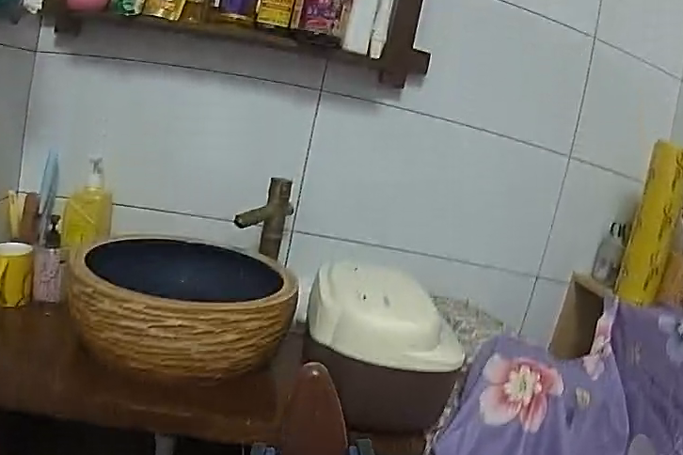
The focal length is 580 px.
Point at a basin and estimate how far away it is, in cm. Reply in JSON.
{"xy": [162, 306], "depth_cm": 76.0}
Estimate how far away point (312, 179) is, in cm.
116.2
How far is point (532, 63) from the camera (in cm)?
112.4
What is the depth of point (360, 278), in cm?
90.6
